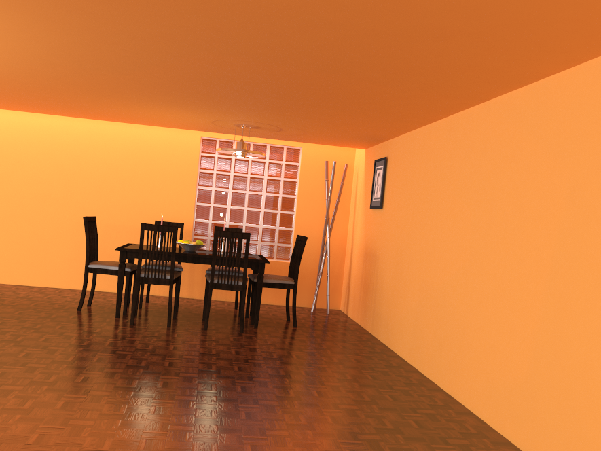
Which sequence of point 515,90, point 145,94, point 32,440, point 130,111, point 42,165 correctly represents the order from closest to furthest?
point 32,440 → point 515,90 → point 145,94 → point 130,111 → point 42,165

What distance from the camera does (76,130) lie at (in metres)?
6.13

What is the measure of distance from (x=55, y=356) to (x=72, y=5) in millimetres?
2077

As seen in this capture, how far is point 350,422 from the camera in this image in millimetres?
2885

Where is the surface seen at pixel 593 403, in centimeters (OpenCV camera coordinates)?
(110, 67, 230)

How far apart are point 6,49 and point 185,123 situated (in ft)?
7.64

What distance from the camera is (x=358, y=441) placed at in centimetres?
264

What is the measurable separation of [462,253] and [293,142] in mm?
3237

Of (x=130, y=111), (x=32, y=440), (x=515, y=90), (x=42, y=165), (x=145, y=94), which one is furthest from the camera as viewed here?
(x=42, y=165)

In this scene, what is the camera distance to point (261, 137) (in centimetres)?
596

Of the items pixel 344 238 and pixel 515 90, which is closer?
pixel 515 90

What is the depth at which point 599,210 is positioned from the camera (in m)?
2.38

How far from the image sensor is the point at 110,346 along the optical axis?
3.91 meters

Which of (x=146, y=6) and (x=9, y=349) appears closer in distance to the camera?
(x=146, y=6)

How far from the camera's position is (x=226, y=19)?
2403 millimetres

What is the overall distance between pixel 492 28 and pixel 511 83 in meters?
0.83

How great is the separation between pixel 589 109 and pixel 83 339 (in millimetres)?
3286

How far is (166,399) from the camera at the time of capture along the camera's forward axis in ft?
9.65

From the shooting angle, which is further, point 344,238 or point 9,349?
point 344,238

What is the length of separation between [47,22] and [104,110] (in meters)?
2.51

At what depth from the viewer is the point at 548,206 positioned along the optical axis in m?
2.73

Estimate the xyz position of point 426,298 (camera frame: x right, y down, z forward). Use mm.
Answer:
(851, 493, 4086)

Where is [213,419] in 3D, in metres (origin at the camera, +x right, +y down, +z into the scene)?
(-0.40, 0.89, 2.73)
